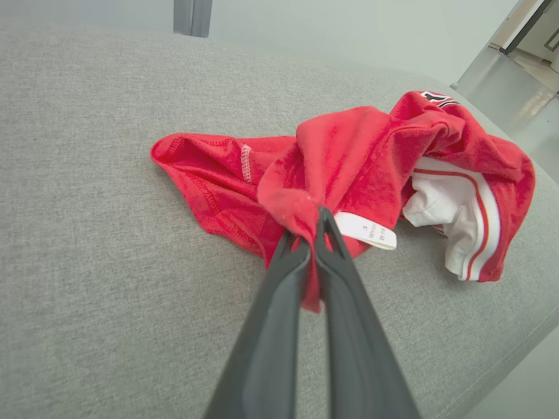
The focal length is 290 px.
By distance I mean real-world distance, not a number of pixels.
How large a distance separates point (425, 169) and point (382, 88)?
282 mm

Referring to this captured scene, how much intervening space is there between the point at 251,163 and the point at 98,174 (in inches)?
4.08

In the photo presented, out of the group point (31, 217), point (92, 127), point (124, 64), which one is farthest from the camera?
point (124, 64)

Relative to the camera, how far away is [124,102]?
242 mm

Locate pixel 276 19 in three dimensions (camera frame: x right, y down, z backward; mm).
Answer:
(-8, -459, -663)

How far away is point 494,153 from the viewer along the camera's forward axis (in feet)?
0.588

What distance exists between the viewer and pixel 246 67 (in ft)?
1.128

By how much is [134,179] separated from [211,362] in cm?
12.9

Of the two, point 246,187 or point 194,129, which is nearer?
point 246,187

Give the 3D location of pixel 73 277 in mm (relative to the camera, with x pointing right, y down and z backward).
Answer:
(-111, 37, -160)

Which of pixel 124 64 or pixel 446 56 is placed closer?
pixel 124 64

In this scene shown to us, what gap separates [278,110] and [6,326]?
26.3 cm

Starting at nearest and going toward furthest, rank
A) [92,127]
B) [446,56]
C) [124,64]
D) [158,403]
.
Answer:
[158,403]
[92,127]
[124,64]
[446,56]

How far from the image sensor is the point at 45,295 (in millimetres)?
151

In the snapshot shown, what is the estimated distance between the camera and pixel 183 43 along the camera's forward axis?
1.129ft

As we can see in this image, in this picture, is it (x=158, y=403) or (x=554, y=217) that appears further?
(x=554, y=217)

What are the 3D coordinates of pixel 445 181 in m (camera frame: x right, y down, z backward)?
(0.131, -0.022, -0.211)

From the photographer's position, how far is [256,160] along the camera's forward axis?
221 mm

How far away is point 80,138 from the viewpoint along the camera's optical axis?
0.209 metres

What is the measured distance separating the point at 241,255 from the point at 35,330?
4.34 inches

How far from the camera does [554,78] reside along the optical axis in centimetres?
315.4

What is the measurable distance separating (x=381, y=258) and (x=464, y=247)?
0.066m

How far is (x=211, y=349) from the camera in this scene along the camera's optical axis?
162 mm
